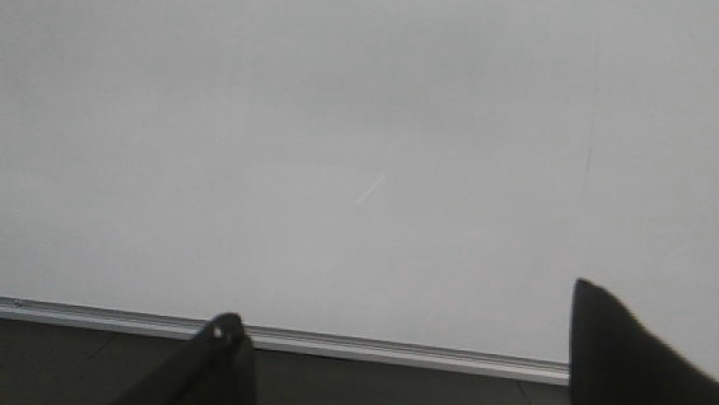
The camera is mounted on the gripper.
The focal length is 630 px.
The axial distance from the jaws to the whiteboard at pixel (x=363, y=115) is 0.224 m.
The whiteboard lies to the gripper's left.
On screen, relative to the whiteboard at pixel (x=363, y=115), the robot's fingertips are lower.
